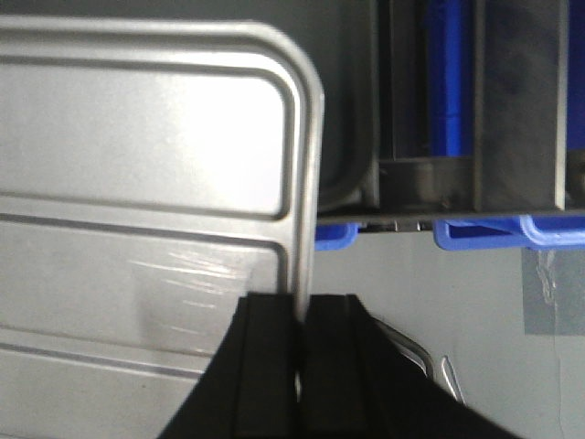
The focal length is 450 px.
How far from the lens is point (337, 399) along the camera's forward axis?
7.8 cm

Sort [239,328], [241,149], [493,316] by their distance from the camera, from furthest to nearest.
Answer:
[493,316] > [241,149] > [239,328]

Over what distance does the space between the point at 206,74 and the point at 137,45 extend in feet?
0.067

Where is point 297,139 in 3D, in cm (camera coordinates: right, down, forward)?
(0.2, -1.8, 12.5)

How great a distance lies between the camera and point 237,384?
0.079 meters

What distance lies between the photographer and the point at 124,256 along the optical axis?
0.135 meters

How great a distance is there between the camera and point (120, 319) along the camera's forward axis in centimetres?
14.0

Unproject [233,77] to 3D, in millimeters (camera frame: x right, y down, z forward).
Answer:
(-16, -35, 125)

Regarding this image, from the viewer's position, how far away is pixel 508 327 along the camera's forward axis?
995 mm

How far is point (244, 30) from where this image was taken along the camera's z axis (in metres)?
0.120

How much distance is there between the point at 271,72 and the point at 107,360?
0.101 metres

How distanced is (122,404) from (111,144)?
0.081 metres

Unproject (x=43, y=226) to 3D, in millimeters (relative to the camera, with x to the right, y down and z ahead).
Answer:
(-75, 6, 137)

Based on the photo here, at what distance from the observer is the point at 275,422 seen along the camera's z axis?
0.233ft

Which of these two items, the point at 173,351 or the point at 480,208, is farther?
the point at 480,208

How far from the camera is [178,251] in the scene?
0.131 m

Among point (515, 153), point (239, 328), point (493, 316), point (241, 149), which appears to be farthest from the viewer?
point (493, 316)

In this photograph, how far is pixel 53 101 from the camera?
131 millimetres

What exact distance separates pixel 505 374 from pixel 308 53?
0.963m

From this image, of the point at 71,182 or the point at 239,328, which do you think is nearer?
the point at 239,328

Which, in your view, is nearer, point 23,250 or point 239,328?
point 239,328

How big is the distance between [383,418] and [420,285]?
0.984 metres

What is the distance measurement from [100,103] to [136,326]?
0.067 m
